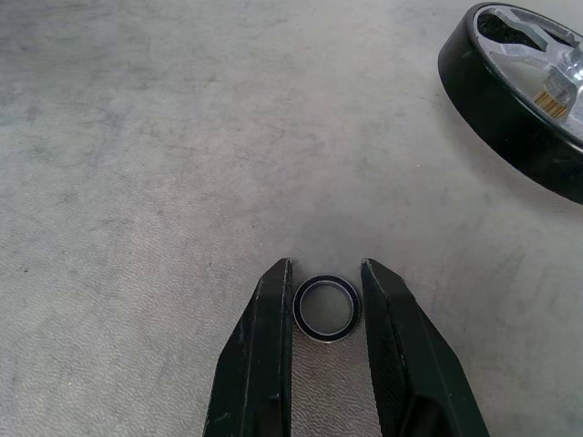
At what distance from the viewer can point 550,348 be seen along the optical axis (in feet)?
0.330

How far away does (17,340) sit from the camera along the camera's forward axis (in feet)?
0.294

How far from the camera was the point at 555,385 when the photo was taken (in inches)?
3.76

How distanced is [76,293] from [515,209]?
0.142m

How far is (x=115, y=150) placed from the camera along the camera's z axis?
0.121m

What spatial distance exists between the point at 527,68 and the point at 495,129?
0.062 metres

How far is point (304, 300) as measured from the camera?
4.00 inches

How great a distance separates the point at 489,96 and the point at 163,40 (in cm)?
13.2

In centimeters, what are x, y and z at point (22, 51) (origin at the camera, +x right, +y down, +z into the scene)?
(-10.6, -6.7, 14.3)

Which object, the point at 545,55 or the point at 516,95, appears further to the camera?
the point at 545,55

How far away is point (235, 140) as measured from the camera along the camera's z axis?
0.419 ft

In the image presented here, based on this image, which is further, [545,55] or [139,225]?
[545,55]

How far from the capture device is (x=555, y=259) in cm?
11.6

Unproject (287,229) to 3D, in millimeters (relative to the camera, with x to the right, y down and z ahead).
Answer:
(0, 4, 112)

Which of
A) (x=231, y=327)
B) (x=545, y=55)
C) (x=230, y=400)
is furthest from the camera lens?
(x=545, y=55)

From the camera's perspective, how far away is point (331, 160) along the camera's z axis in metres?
0.128

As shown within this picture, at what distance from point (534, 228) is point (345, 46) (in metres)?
0.108
